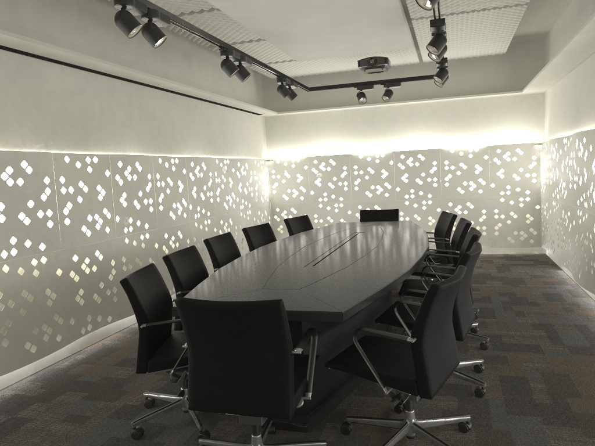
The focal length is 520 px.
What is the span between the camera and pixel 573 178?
4.64 meters

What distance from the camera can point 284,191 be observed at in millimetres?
7351

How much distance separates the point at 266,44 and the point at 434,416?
3.95 m

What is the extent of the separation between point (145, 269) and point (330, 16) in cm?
191

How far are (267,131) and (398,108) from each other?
189 cm

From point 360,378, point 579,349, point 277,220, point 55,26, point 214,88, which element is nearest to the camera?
point 360,378

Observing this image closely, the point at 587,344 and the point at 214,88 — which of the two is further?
the point at 214,88

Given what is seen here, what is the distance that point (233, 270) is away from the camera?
292 cm

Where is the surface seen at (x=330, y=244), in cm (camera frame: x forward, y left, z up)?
(376, -24, -16)

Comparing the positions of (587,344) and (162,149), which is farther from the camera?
(162,149)

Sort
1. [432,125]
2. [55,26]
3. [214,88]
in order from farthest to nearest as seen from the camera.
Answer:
[432,125]
[214,88]
[55,26]

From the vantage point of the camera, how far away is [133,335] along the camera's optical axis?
3.99 m

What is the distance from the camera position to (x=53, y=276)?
11.2 feet

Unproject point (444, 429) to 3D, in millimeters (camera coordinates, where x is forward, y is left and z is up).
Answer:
(2335, -665, -936)

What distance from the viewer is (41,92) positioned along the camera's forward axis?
342 centimetres

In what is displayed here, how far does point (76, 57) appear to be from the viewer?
3382mm

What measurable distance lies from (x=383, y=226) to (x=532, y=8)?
8.63ft

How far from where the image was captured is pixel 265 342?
1.84 metres

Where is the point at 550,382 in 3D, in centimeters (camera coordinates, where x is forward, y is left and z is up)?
(276, -135, -86)

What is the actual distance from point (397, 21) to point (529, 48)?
12.5 feet

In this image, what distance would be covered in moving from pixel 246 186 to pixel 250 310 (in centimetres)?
491

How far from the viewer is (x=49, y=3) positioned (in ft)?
11.5

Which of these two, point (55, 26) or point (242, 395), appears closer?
point (242, 395)
